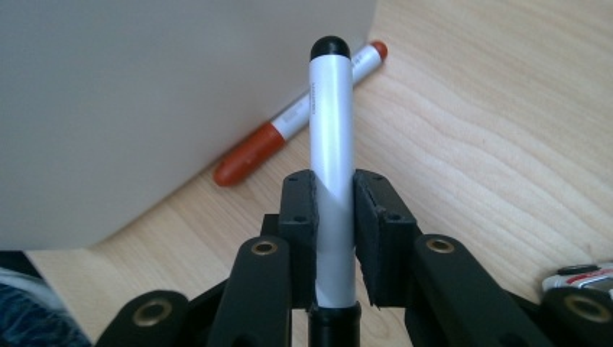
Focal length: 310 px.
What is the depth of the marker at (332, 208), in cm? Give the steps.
Real size ≈ 9.1 cm
Endpoints: (329, 36), (334, 307)
Size in the image = sqrt((334 - 329)^2 + (307 - 36)^2) = 271 px
Depth = focal length * real size / size in the image = 310 * 9.1 / 271 = 10.4 cm
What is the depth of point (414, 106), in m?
0.196
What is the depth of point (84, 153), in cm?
12.2
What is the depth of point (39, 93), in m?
0.093
